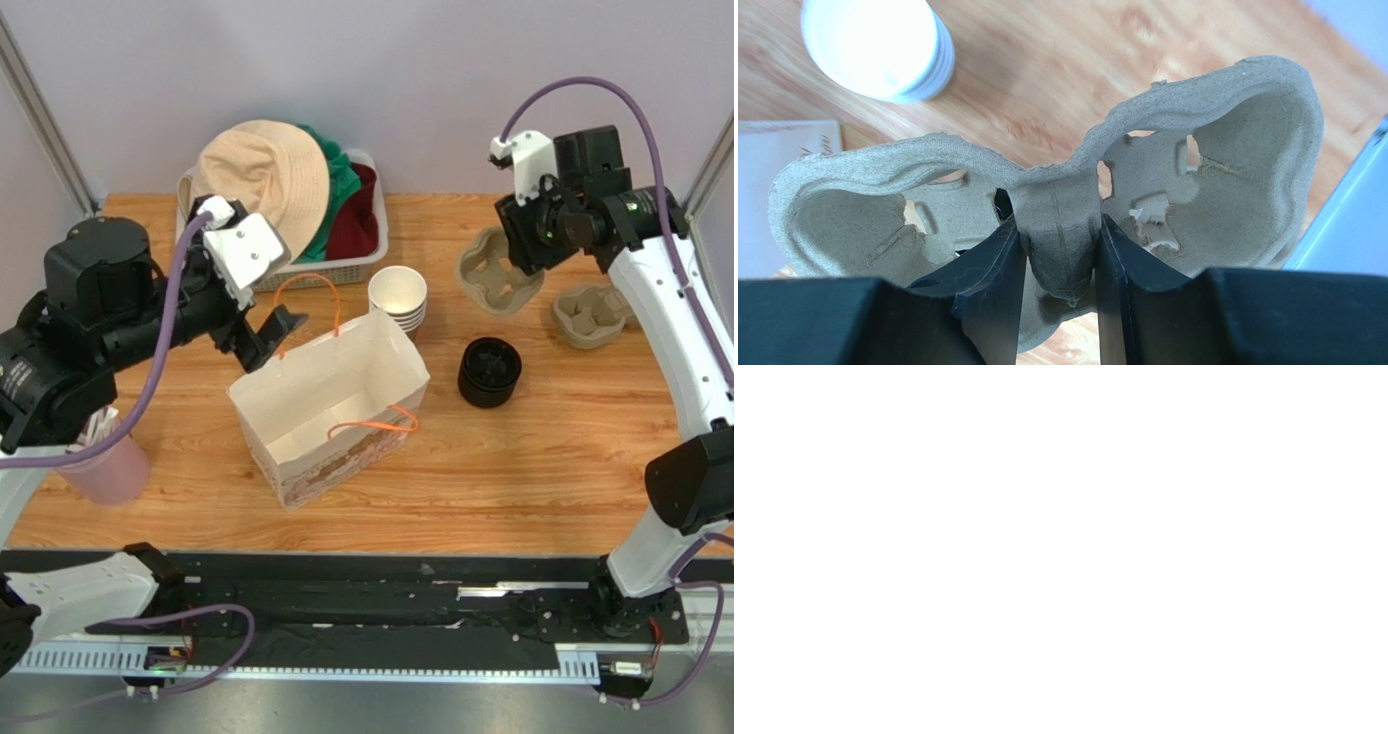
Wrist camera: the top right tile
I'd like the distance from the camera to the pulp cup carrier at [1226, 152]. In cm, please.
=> 14.9 cm
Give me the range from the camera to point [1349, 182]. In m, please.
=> 0.478 m
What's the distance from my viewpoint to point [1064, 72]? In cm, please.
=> 39.5 cm
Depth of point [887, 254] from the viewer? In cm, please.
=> 14.7 cm
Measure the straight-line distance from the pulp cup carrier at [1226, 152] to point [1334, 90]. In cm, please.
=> 43.3 cm
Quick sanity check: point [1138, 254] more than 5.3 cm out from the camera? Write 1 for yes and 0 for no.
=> 1
